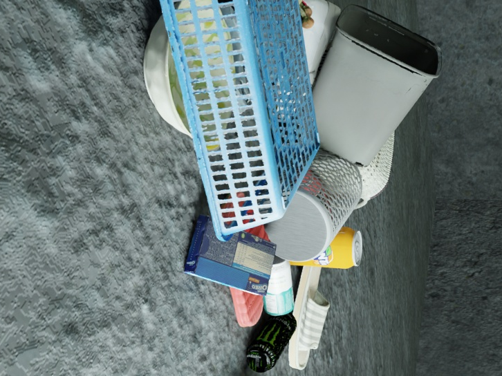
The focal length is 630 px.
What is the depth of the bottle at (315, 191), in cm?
130.3
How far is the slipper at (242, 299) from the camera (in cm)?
101.1
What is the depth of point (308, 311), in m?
1.27
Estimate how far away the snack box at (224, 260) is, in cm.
91.3
